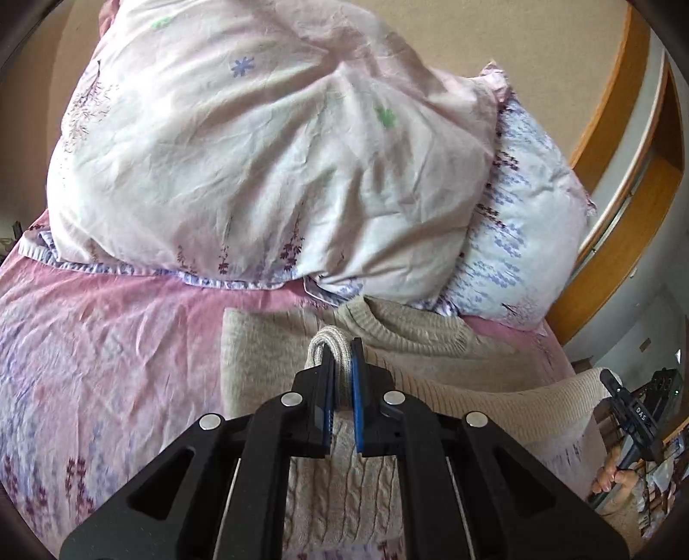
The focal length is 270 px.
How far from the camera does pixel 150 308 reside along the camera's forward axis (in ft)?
0.68

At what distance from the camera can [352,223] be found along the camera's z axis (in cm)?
23.4

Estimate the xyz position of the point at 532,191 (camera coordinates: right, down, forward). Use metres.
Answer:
(0.307, -0.142, 0.332)

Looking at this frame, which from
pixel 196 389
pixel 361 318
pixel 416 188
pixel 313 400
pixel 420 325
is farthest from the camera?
pixel 420 325

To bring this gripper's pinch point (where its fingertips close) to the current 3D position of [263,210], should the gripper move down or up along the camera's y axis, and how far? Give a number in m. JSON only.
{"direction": "up", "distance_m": 0.091}

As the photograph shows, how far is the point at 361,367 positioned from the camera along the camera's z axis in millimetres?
96

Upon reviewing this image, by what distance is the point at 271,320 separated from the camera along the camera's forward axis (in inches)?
9.97

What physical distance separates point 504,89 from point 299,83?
1.045 ft

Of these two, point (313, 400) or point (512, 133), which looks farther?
point (512, 133)

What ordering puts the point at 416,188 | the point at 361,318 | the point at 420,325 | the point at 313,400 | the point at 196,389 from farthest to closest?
the point at 420,325 > the point at 361,318 > the point at 416,188 > the point at 196,389 > the point at 313,400

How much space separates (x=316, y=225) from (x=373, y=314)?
5.44 inches

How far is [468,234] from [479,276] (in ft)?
0.22

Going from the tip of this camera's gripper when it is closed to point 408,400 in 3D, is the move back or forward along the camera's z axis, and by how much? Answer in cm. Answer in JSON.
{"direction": "back", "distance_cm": 5.6}

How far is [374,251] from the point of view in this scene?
10.05 inches

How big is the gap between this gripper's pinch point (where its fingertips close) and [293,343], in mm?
123

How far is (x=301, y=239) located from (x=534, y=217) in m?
0.37

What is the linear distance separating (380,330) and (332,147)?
8.13 inches

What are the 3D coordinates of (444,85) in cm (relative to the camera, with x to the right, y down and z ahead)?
(11.1, -21.3, 21.9)

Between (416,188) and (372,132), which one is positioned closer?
(372,132)

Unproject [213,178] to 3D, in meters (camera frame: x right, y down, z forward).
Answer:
(-0.099, -0.077, 0.175)

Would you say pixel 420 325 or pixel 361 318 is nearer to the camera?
pixel 361 318

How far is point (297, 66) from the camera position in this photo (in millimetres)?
162

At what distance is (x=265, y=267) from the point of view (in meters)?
0.25

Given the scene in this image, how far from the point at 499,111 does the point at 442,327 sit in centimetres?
34.9

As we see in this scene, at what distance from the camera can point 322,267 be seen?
0.823 feet

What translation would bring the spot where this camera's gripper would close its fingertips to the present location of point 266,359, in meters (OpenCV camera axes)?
(-0.065, 0.033, 0.084)

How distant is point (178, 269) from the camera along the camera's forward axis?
0.22 m
